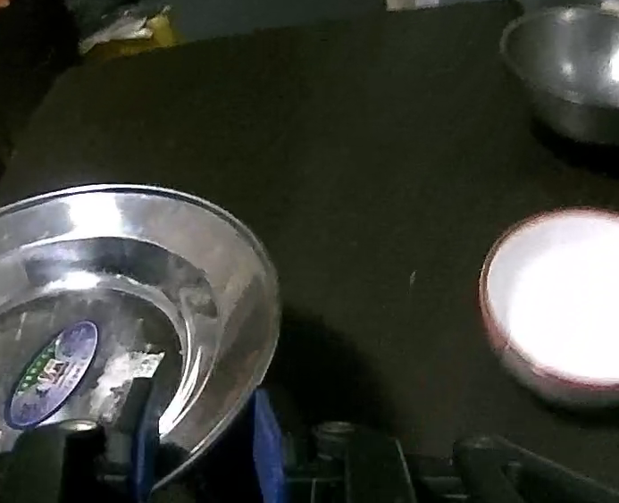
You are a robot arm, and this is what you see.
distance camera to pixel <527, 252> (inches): 9.8
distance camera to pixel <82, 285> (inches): 8.2
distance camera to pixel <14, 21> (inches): 57.2
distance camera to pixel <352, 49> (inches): 19.0
